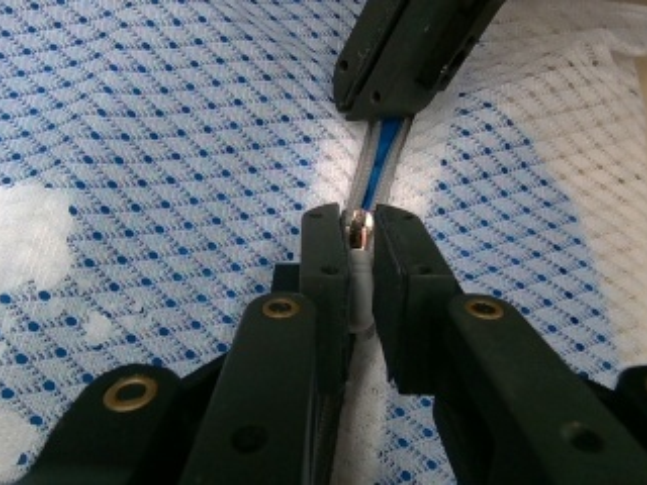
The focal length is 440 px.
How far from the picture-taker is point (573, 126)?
0.138m

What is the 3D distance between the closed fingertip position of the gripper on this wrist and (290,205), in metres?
0.026

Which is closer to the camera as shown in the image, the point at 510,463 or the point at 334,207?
the point at 510,463

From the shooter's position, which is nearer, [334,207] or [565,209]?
[334,207]

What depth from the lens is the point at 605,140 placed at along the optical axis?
0.139m

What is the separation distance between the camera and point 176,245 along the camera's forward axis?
108 millimetres

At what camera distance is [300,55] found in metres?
0.133

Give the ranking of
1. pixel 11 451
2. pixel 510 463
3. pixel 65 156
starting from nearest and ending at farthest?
pixel 510 463 → pixel 11 451 → pixel 65 156

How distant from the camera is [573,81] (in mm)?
142

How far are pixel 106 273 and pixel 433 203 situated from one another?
86 millimetres

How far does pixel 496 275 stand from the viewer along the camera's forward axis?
11.8 centimetres

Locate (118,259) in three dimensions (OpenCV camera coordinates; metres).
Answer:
(-0.049, 0.004, 0.105)

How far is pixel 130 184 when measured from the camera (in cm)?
11.2

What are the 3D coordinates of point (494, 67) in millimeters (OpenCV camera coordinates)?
(55, -57, 141)

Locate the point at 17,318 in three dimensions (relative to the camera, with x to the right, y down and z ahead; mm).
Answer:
(-68, 17, 98)

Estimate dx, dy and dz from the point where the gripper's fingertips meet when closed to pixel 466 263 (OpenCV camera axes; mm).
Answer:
(28, -2, 4)

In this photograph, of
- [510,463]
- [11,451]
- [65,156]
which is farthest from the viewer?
[65,156]

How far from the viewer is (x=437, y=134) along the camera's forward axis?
130 millimetres

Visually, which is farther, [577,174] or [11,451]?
[577,174]

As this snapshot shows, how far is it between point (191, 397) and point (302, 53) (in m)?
0.107

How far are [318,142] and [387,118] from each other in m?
0.021

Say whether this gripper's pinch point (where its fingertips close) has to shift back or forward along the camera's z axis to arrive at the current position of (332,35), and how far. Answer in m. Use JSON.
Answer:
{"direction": "forward", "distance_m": 0.025}

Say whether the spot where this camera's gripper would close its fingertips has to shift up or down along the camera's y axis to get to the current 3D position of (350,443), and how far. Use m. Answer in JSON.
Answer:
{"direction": "down", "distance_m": 0.038}

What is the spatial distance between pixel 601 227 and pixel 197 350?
0.388 ft

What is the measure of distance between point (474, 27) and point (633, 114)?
0.270 feet

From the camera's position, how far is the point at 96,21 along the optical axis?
4.98 inches

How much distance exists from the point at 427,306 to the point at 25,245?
0.093 m
